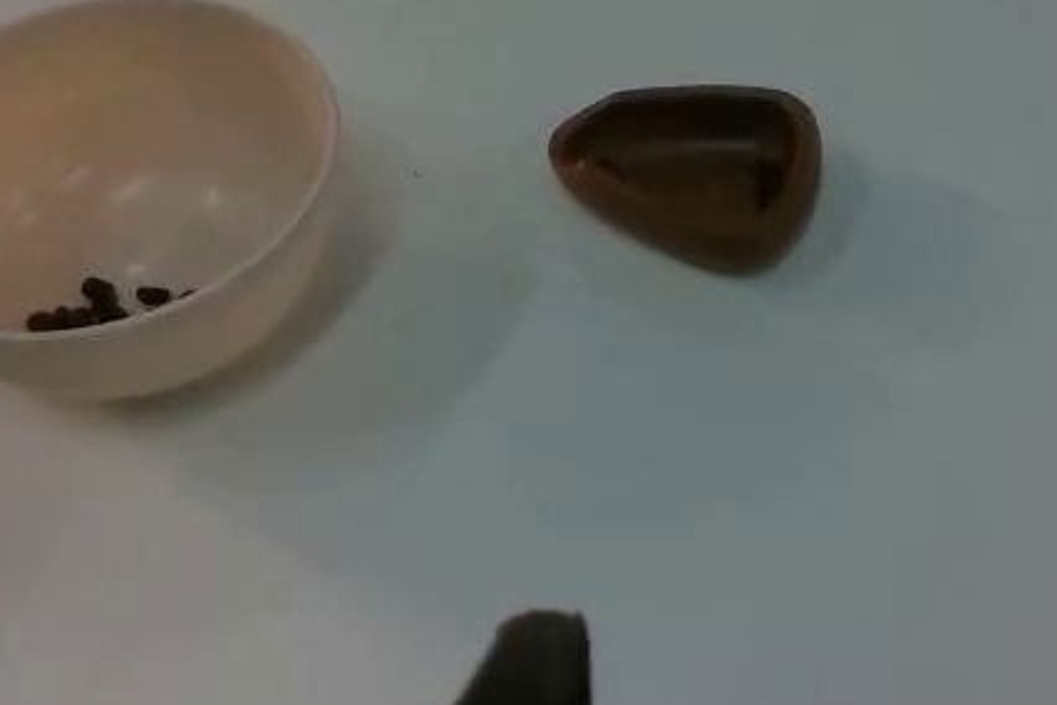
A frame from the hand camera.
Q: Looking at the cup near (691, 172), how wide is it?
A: I'd estimate 8.8 centimetres.
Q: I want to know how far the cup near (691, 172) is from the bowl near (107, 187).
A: 19.9 centimetres or so.
